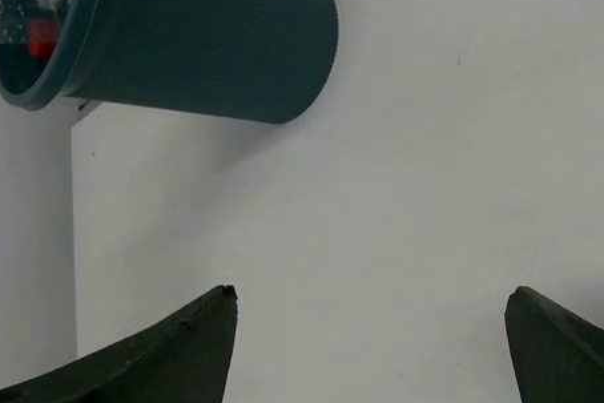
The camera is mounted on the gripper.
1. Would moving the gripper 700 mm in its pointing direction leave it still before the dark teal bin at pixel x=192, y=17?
Nope.
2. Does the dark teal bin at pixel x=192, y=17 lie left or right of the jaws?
left
